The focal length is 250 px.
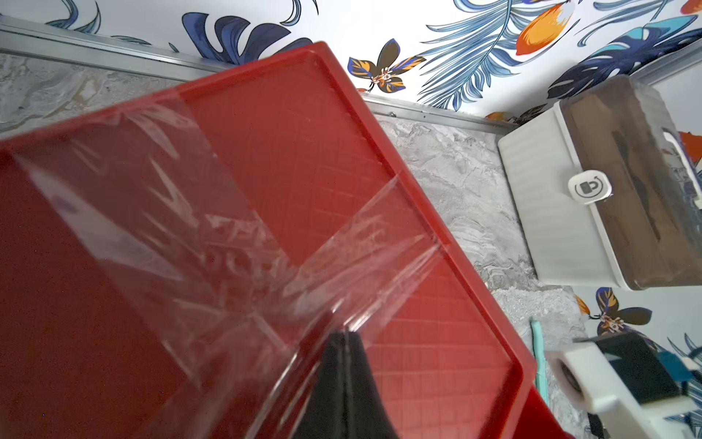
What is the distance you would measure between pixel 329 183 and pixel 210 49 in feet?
1.11

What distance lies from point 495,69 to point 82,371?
0.60 metres

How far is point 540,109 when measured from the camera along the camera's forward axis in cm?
59.4

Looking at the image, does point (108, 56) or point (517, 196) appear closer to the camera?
point (108, 56)

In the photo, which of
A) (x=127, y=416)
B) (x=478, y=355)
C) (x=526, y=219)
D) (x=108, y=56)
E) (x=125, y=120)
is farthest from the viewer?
(x=526, y=219)

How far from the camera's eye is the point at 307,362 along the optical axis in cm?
9.4

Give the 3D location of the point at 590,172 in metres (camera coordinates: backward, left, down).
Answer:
(-0.425, -0.424, -0.057)

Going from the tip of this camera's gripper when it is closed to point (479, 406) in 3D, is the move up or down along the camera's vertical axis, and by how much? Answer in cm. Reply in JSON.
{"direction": "down", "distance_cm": 3.3}

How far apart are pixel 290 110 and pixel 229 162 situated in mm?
38

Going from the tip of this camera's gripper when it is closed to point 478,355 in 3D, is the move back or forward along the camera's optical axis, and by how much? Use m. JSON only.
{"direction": "forward", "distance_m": 0.023}

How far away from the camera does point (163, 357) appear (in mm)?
82

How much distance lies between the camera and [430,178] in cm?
44.3

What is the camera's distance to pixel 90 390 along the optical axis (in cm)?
7.4

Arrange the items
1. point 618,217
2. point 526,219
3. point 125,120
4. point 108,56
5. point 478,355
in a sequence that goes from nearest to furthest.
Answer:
point 125,120
point 478,355
point 108,56
point 618,217
point 526,219

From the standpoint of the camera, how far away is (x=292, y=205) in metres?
0.11

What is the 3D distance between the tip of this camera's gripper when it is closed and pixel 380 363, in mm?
19

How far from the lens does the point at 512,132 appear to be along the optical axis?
0.55m

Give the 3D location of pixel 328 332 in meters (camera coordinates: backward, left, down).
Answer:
(-0.100, 0.007, 0.048)

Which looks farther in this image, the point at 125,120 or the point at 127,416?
the point at 125,120

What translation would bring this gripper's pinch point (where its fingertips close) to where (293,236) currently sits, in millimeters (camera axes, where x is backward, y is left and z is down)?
(-12, 23, -39)

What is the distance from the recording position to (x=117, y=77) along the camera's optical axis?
273mm

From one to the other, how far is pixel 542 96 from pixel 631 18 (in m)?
0.17

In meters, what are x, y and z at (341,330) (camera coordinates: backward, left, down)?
(-0.102, 0.002, 0.047)

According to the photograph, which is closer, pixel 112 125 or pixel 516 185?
pixel 112 125

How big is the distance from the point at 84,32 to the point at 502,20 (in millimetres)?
542

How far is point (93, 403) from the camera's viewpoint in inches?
2.88
